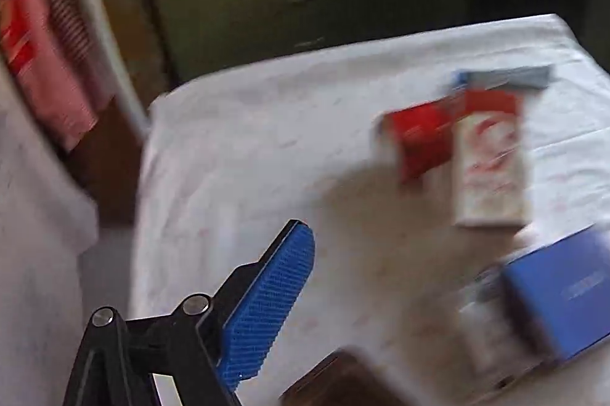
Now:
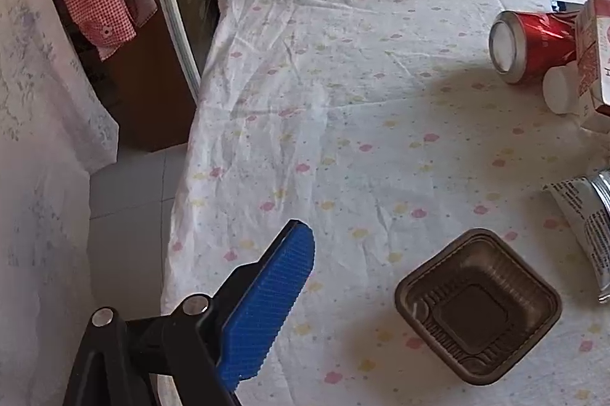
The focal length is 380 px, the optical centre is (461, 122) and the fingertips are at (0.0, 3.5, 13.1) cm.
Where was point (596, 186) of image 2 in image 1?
[471, 292]
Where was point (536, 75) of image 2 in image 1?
[416, 178]
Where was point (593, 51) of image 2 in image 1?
[456, 159]
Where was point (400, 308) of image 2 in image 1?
out of view
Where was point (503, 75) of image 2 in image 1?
[392, 175]
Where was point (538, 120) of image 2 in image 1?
[420, 223]
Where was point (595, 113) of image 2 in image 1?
[457, 227]
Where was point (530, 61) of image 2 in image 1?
[406, 167]
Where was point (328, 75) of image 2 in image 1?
[235, 192]
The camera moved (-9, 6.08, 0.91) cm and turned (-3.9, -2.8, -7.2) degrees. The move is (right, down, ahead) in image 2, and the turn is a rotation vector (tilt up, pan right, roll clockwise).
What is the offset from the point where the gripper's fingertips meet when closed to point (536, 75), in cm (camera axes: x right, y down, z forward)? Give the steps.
In image 1: (416, 178)
Lens distortion: small
Corrected for the turn = (416, 178) rotated by (3.9, 2.8, 7.2) degrees = (430, 147)
Shift in x = 430 - 536 = -106 px
Pixels from centre = 430 - 461 = -31 px
Depth = (focal length · move right - pixels from centre · move ahead) / shift = (380 · (-9) - (-31) · 0.91) / (-106) = (-3420 - (-28.21)) / (-106) = -3391.79 / (-106) = 32.0 cm
Right of the camera ≈ 6.5 cm
Down from the camera ≈ -4.0 cm
Offset = (right, down, depth) - fingertips = (6.5, -4.0, 32.0) - (0.0, 3.5, 13.1) = (6.5, -7.5, 18.9) cm
Between the fingers? no
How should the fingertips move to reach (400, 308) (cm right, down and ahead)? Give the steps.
In image 1: out of view, so can't triangulate
Depth by eye ≈ 16.8 cm
Right of the camera ≈ -3.0 cm
Down from the camera ≈ 9.1 cm
Offset = (right, down, depth) - fingertips = (-3.0, 9.1, 16.8) - (0.0, 3.5, 13.1) = (-3.0, 5.6, 3.7) cm
Between the fingers? no
